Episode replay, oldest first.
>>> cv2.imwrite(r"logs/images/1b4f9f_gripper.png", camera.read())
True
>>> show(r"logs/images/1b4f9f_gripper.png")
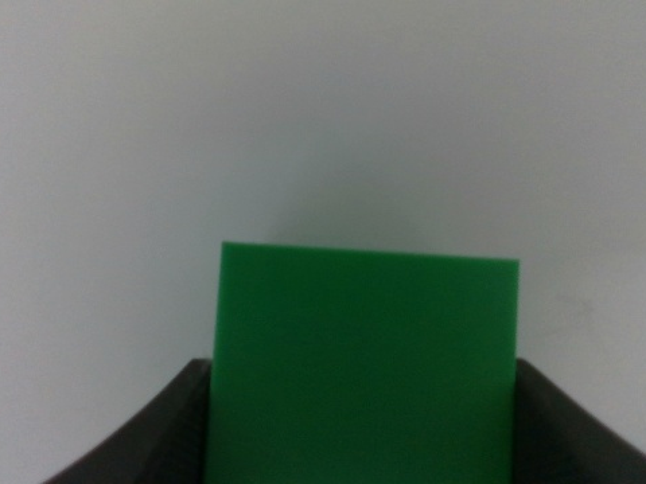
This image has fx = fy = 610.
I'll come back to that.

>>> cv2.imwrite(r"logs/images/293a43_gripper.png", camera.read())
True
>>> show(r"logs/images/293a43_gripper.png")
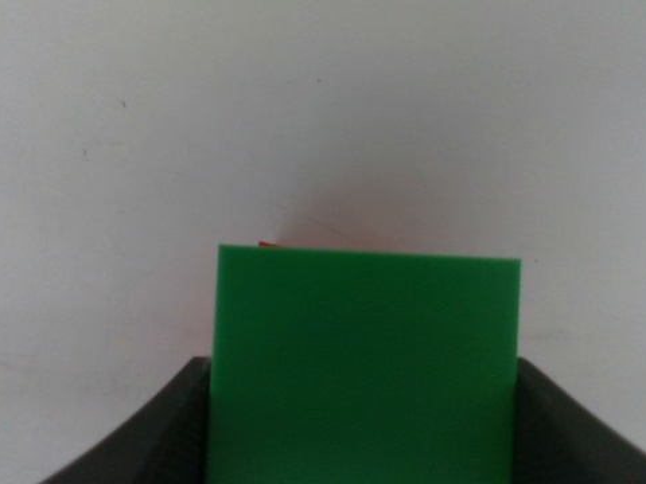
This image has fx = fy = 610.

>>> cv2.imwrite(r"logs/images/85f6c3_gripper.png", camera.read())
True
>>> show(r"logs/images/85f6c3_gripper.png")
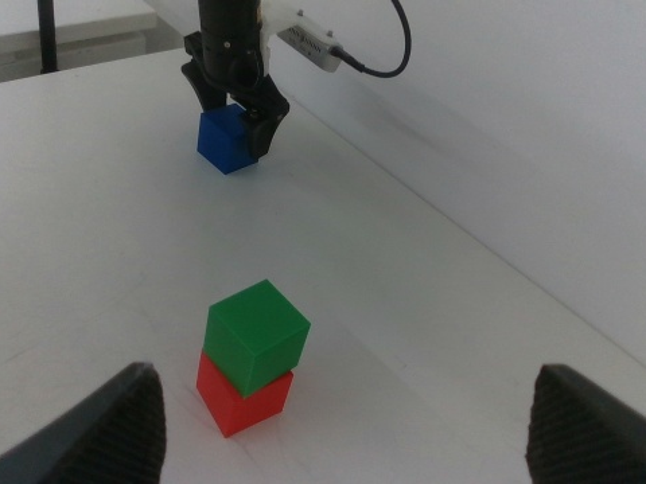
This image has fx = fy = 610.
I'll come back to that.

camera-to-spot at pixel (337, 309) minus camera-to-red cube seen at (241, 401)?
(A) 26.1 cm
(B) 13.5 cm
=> B
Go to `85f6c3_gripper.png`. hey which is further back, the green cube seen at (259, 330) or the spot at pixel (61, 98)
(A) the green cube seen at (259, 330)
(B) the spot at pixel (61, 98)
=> B
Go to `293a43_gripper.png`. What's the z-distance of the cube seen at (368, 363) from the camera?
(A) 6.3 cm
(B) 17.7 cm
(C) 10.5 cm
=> C
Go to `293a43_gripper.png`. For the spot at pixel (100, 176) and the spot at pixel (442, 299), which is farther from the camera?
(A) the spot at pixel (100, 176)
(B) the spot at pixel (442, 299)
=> A
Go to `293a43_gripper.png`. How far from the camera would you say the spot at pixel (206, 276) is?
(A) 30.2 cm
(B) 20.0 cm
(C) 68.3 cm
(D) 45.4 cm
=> B
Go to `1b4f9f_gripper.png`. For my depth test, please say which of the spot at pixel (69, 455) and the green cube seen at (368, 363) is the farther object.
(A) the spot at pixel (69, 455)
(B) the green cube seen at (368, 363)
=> A
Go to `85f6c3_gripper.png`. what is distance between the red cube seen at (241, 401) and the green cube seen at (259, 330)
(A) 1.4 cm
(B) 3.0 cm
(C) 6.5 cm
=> C
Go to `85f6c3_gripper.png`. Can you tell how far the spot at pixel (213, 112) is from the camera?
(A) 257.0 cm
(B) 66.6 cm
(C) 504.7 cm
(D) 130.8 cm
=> B
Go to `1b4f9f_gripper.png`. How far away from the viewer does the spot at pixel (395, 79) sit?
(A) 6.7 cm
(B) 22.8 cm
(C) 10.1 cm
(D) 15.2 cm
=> D
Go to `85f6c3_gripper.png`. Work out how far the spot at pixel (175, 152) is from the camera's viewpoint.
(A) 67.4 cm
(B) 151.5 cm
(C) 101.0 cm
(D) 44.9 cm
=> A
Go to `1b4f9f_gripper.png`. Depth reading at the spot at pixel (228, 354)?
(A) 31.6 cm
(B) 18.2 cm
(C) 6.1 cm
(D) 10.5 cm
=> D
